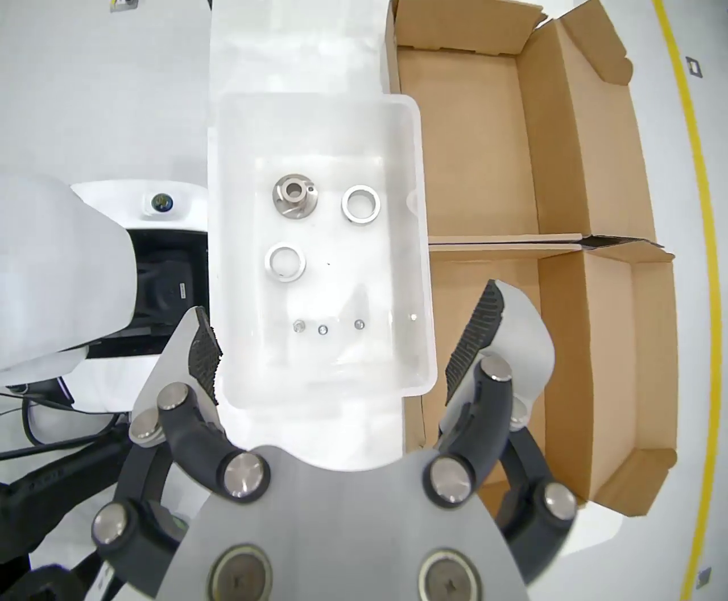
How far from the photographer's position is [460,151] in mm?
369

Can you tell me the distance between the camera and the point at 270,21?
0.36 metres

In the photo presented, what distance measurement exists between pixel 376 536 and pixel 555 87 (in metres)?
0.51

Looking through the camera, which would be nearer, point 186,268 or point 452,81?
point 452,81

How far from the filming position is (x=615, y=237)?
0.30 m

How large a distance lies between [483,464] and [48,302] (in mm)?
370

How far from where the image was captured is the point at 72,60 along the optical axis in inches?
38.22

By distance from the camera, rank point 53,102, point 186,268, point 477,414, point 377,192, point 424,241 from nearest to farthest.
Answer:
1. point 477,414
2. point 424,241
3. point 377,192
4. point 186,268
5. point 53,102

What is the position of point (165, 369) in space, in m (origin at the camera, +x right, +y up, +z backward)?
(-0.059, -0.025, -0.087)

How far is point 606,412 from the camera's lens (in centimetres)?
32.8

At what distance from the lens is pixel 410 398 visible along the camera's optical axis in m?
0.33

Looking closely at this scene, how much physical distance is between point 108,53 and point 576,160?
5.259 ft

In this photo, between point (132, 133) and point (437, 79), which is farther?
point (132, 133)

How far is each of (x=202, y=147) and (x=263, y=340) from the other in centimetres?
98.6

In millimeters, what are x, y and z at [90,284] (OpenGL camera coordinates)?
(-288, 9, -297)

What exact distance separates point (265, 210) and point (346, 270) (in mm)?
127

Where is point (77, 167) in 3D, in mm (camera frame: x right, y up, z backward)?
(-998, 462, -955)

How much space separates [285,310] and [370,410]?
0.17m

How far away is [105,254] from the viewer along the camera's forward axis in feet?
1.05

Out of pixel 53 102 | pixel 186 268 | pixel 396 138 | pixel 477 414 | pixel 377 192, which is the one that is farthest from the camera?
pixel 53 102

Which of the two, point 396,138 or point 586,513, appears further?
point 586,513

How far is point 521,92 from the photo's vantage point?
0.38 m

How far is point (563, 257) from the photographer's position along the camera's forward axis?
33.8cm
